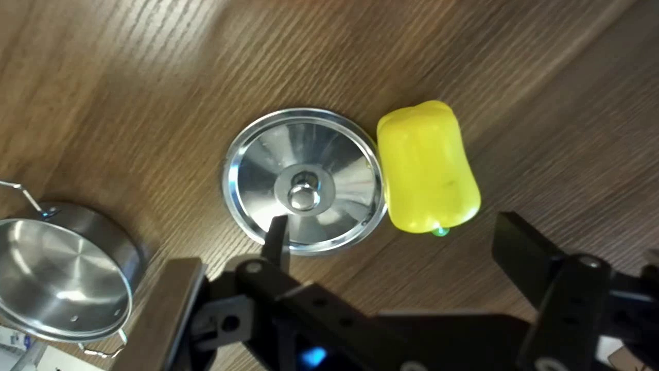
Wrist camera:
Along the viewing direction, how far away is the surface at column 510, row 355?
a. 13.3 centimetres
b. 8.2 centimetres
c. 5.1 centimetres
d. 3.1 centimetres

b.

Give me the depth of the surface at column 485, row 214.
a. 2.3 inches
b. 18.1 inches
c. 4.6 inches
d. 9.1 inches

d.

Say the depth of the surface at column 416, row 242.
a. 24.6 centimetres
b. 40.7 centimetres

a.

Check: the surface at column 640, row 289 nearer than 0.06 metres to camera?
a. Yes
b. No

b.

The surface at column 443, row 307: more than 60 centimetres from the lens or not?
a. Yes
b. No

b.

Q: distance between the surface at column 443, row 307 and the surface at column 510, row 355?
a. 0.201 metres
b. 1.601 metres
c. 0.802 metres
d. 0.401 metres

a.

